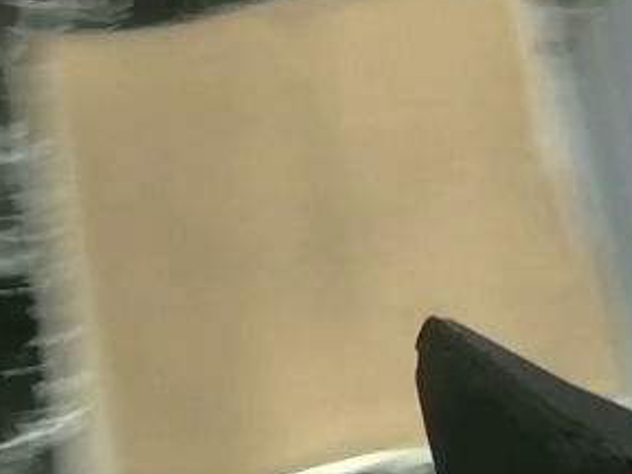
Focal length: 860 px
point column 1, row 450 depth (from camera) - 38 centimeters
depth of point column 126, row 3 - 43 centimeters
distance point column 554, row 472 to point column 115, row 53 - 35 centimeters
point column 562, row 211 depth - 43 centimeters
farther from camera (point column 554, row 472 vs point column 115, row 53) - point column 115, row 53
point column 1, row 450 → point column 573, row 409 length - 34 centimeters
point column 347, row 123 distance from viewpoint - 42 centimeters
